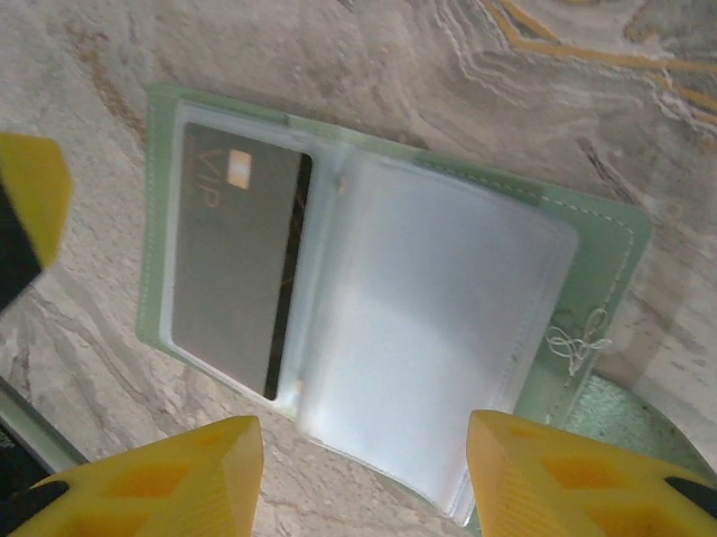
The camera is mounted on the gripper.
Should the camera pan right to bring the grey card @ column 230, row 263 to the centre of the shot?
=> No.
If I add a logo on one half, which half keeps it off the grey card @ column 230, row 263, right or left?
=> Right.
